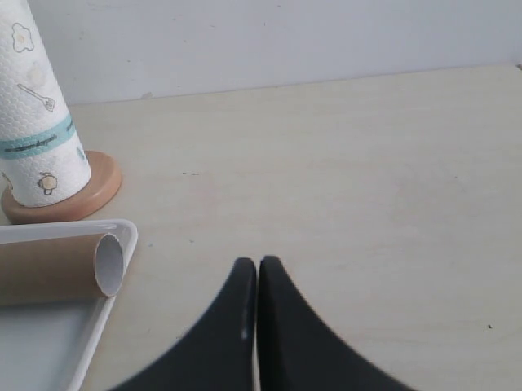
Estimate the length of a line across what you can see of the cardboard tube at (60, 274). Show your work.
Real size: about 4.7 cm
Opposite edges: (58, 239), (63, 300)
Apparent size = sqrt((63 - 58)^2 + (300 - 239)^2) = 61 px
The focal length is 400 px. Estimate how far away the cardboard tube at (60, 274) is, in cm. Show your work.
Distance from the camera = focal length * real size / apparent size = 400 * 4.7 / 61 = 30.8 cm
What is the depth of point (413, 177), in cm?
42.6
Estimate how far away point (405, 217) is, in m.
0.380
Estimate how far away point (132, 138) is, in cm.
57.3
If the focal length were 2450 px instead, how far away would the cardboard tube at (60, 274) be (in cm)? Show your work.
Distance from the camera = focal length * real size / apparent size = 2450 * 4.7 / 61 = 188.8 cm
